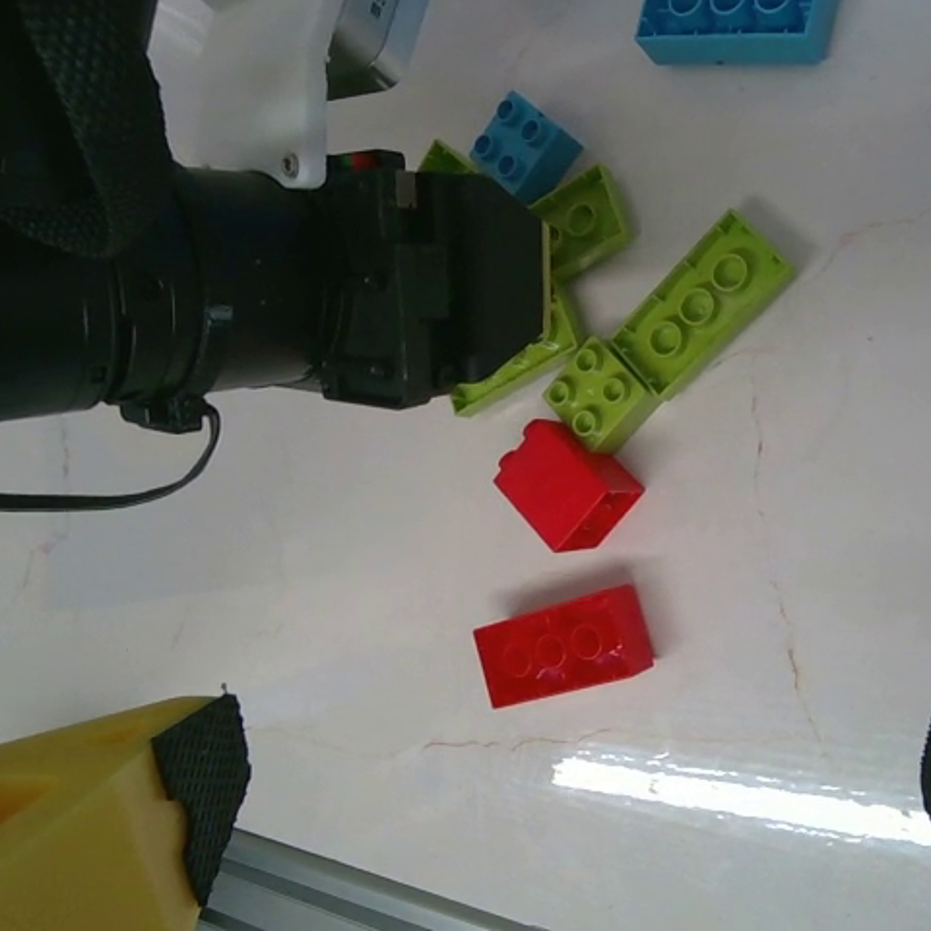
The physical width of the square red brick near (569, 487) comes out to 4.7cm.
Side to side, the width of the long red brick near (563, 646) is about 3.1cm.
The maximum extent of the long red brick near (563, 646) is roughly 6.8cm.
